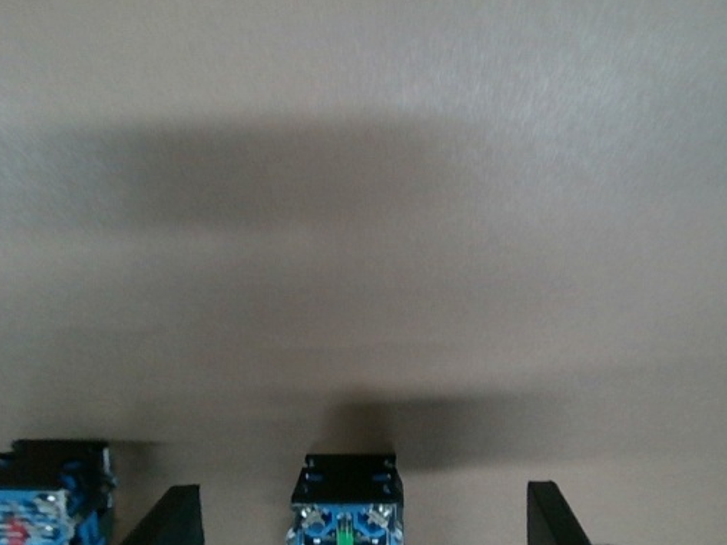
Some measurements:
How far off is the green button @ (348, 535) from whoever took this picture? Answer: 17.1 cm.
the point at (109, 435) further than 10 cm from cam
True or false? Answer: True.
What distance is the point at (475, 495) from the camera at? Answer: 19.7 cm.
Does the point at (125, 354) appear deeper in the image than the point at (656, 10)? True or false? Answer: True.
how far away is the red button @ (17, 535) from the camera in this shot Answer: 17.8 cm.
I want to know how far the point at (401, 396) is from the camera. Answer: 19.1 cm.
From this vantage point, how far off is the point at (471, 354)? Answer: 18.6 cm.
